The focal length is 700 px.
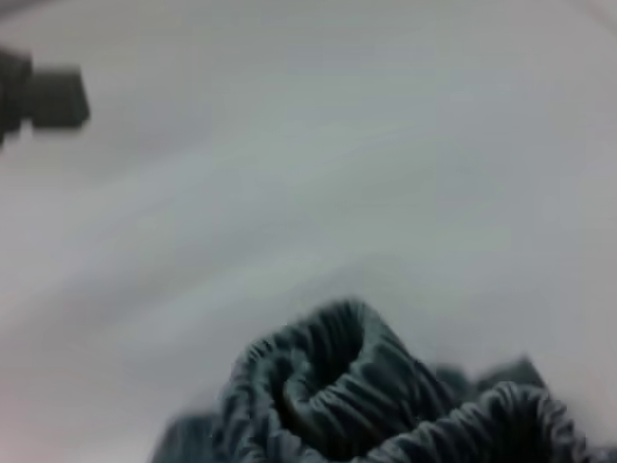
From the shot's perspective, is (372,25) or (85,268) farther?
(372,25)

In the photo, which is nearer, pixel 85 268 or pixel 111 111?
pixel 85 268

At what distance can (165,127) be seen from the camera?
46.9cm

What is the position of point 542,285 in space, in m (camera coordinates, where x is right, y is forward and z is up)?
(0.115, 0.351, -0.026)

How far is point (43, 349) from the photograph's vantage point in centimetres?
37.0

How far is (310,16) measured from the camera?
52.2 centimetres

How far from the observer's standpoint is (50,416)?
0.34 metres

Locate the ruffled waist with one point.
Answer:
(357, 420)

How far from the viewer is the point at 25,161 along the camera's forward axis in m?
0.47

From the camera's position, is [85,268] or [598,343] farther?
[85,268]

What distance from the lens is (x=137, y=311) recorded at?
377mm

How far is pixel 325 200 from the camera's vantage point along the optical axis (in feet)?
1.34

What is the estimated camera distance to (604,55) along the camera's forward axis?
448 millimetres

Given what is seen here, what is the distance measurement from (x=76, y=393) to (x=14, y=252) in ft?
0.37

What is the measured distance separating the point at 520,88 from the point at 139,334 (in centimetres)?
27.1

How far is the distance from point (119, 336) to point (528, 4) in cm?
35.0

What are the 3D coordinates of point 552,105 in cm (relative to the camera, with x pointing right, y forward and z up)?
(14.5, 42.8, 7.5)

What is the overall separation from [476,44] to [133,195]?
9.63 inches
